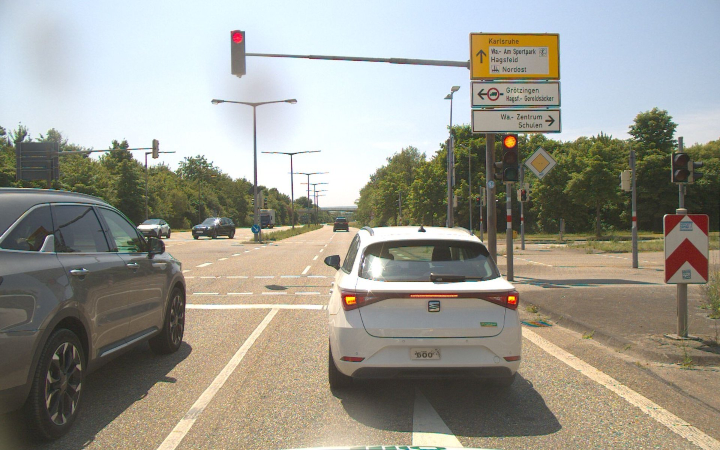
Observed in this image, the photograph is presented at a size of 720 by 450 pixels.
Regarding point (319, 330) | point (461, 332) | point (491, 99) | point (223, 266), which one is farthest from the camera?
point (223, 266)

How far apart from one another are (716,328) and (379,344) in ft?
15.0

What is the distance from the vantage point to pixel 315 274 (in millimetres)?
17097

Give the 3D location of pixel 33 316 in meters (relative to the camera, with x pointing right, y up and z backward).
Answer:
(-2.13, -0.58, -3.87)

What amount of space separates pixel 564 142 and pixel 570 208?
13457 millimetres

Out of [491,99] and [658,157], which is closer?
[491,99]

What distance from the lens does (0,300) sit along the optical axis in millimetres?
3645

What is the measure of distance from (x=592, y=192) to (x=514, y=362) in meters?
44.4

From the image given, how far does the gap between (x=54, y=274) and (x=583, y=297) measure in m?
9.06

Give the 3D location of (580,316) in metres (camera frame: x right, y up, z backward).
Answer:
(3.18, -1.34, -8.97)

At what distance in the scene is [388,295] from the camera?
4.83 metres

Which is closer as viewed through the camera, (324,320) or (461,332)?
(461,332)

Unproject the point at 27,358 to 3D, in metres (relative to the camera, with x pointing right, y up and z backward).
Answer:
(-2.03, -0.79, -3.64)

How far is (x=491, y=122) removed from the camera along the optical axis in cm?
1697

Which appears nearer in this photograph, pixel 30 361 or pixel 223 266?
pixel 30 361

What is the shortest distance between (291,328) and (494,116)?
10506mm

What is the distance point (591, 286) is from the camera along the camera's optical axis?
13.1m

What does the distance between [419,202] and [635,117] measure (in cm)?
2246

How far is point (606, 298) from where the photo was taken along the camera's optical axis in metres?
10.6

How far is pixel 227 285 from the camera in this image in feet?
46.3

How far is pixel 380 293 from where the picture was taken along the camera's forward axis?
478 centimetres

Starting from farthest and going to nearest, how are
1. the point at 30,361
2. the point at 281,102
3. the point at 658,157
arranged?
1. the point at 658,157
2. the point at 281,102
3. the point at 30,361

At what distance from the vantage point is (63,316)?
4284 mm
